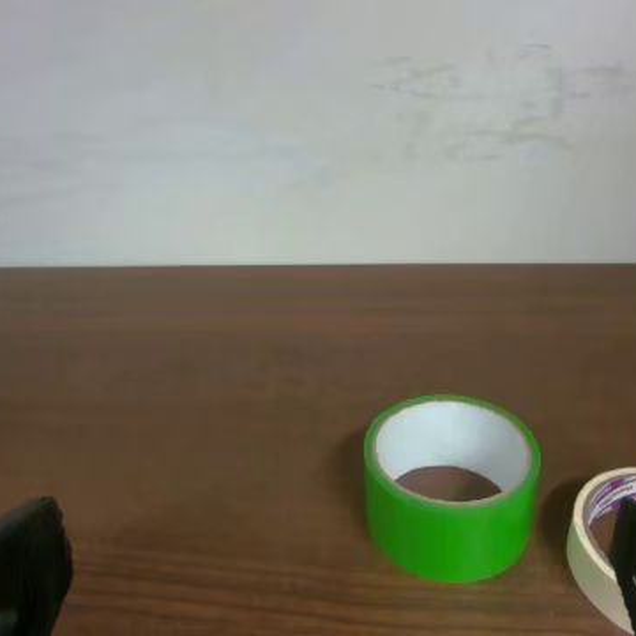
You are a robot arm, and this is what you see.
the move, not forward, that aims the claw at the white tape roll at pixel 589,541?
=> 116 millimeters right / 139 millimeters down
Is 500 millimeters more than the distance from the fingertips to the green tape roll at pixel 453,486? Return a boolean.
=> True
How far past the fingertips, in the pointing direction, is the white tape roll at pixel 589,541?
=> 131 millimeters
